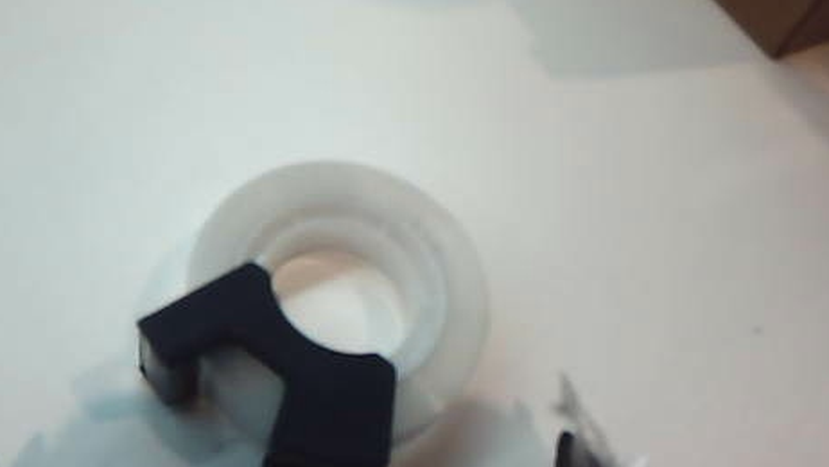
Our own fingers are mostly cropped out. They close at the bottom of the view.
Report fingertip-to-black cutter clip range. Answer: 0.9 inches.
